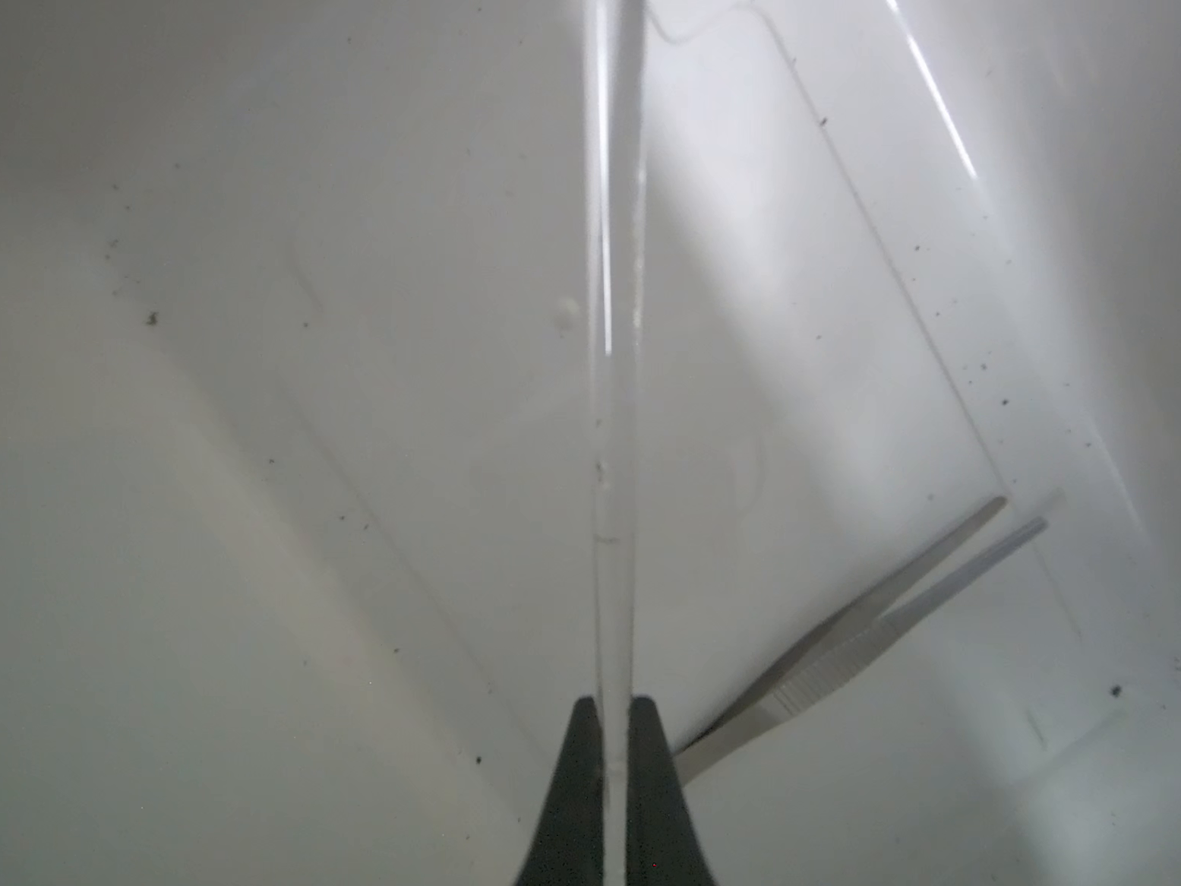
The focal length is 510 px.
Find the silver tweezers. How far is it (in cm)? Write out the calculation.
Position in the image: (834, 652)
Opposite edges: (835, 612), (871, 662)
Apparent size = √((871 - 835)² + (662 - 612)²) = 62 px
Real size ≈ 1.6 cm
Depth = focal length · real size / apparent size = 510 · 1.6 / 62 = 13.2 cm
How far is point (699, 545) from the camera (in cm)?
13.2
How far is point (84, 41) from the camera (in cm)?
11.5
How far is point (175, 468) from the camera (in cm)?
13.3
